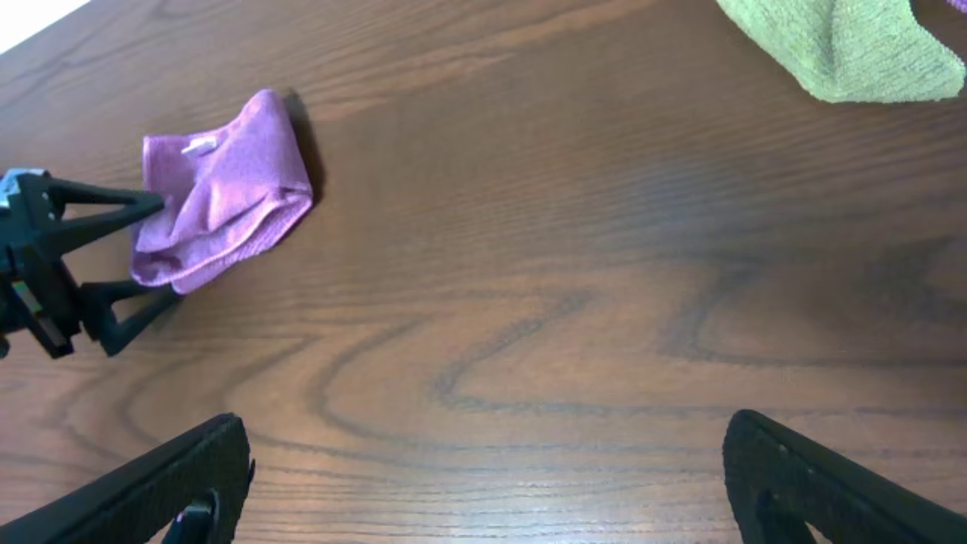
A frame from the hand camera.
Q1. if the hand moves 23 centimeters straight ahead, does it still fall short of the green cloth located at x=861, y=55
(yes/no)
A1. no

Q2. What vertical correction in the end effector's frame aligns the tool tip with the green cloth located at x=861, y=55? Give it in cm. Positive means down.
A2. -6.8

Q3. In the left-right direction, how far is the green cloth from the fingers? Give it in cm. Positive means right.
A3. 17.9

